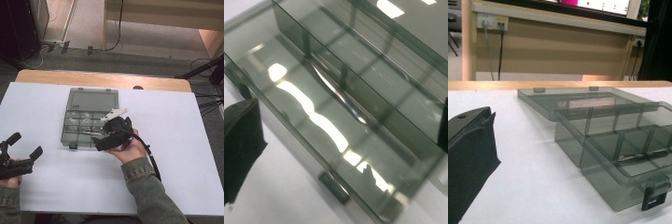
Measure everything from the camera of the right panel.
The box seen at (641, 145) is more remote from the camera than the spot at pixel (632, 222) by 0.09 metres.
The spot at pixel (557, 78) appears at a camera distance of 1.74 metres.
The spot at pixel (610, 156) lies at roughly 0.27 metres from the camera.
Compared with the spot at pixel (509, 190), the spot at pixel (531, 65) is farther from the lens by 1.42 metres.
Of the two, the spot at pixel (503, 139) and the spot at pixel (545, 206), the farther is the spot at pixel (503, 139).
